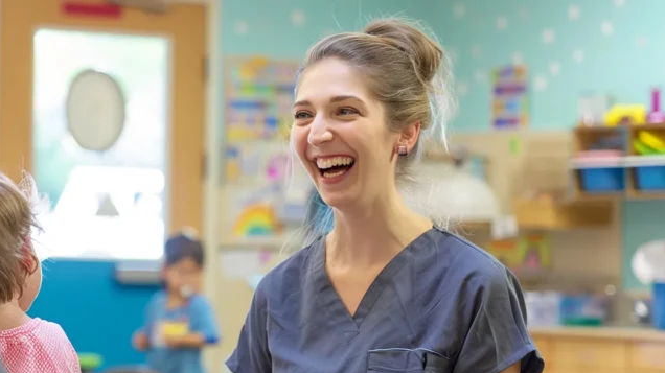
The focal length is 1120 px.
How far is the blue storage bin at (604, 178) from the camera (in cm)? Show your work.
Endpoints: (579, 180), (624, 179)
True span ≈ 20.8 cm
Span in the image = sqrt((624 - 579)^2 + (180 - 179)^2) = 45 px
Distance = focal length * true span / span in the image = 1120 * 20.8 / 45 = 517.7 cm
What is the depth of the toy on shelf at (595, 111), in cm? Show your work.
Endpoints: (577, 104), (612, 104)
True span ≈ 17.0 cm
Span in the image = 612 - 577 = 35 px
Distance = focal length * true span / span in the image = 1120 * 17.0 / 35 = 544.0 cm
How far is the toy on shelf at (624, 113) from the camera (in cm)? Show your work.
Endpoints: (603, 116), (646, 114)
True span ≈ 19.7 cm
Span in the image = sqrt((646 - 603)^2 + (116 - 114)^2) = 43 px
Distance = focal length * true span / span in the image = 1120 * 19.7 / 43 = 513.1 cm
